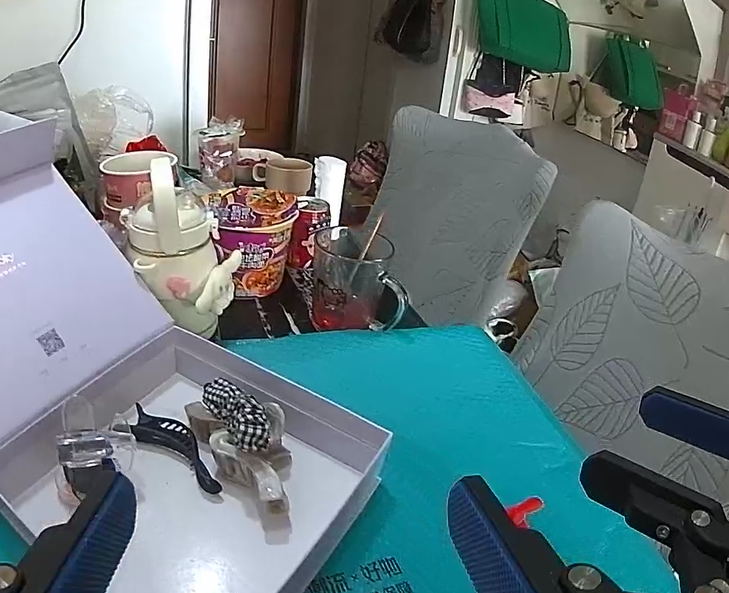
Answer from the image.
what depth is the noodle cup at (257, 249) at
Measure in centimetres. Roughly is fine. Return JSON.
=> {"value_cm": 55}
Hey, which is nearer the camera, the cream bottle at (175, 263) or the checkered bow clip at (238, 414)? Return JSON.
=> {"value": "checkered bow clip"}
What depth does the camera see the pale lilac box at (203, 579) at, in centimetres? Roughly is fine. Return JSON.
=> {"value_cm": 27}
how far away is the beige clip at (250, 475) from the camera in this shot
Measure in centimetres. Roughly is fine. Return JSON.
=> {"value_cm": 32}
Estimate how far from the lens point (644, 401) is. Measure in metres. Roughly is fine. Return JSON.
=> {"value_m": 0.17}
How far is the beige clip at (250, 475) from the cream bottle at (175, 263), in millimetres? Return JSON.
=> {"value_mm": 206}
